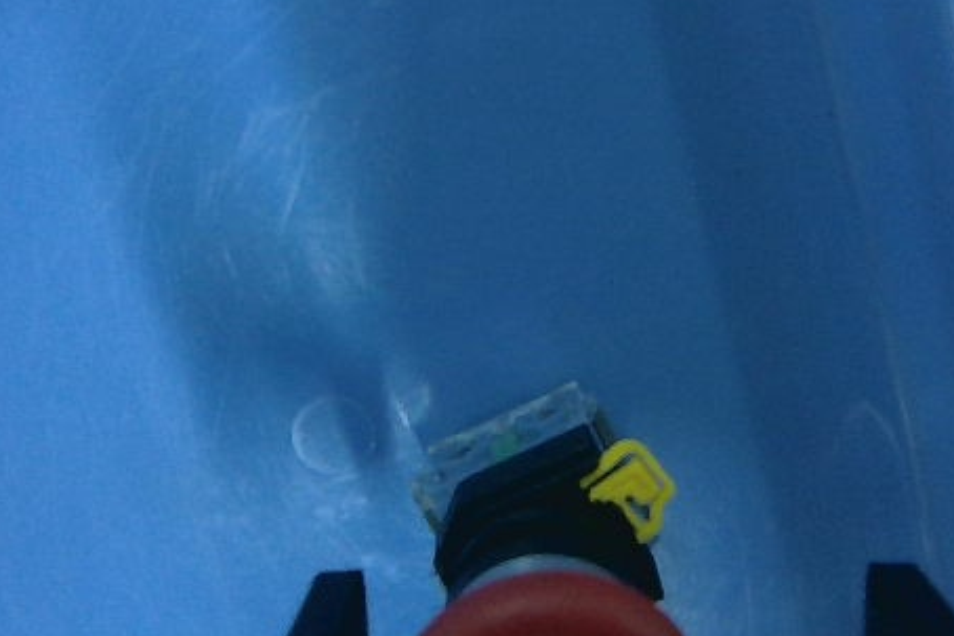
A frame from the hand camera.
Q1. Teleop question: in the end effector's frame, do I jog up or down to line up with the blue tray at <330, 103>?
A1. up

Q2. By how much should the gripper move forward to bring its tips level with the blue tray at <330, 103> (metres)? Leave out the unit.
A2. 0.023

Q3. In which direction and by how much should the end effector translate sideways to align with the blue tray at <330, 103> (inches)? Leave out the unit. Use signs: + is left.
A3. 1.9

